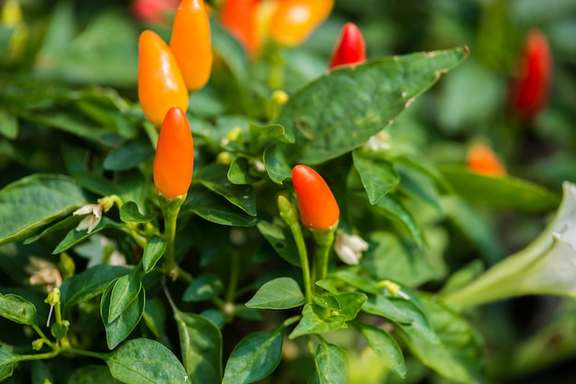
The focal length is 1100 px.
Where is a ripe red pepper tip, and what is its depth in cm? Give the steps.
Pixel: (174, 155)
Opposite edges: (171, 197), (177, 107)
Span in pixels = sqrt((177 - 171)^2 + (197 - 107)^2) = 90 px
Physical span ≈ 2.2 cm
Depth = focal length * physical span / span in pixels = 1100 * 2.2 / 90 = 26.9 cm
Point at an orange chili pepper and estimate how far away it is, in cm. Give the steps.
Pixel: (158, 78)
Opposite edges: (150, 30), (161, 122)
Span in pixels = sqrt((161 - 150)^2 + (122 - 30)^2) = 93 px
Physical span ≈ 2.4 cm
Depth = focal length * physical span / span in pixels = 1100 * 2.4 / 93 = 28.4 cm
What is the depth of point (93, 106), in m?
0.325
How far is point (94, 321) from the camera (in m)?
0.286
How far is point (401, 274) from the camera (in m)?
0.313
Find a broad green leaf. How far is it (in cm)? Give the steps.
Pixel: (360, 100)
Opposite edges: (295, 135), (465, 47)
Span in pixels = sqrt((465 - 295)^2 + (135 - 47)^2) = 191 px
Physical span ≈ 5.2 cm
Depth = focal length * physical span / span in pixels = 1100 * 5.2 / 191 = 29.9 cm
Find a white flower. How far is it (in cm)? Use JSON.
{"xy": [350, 248], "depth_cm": 29.3}
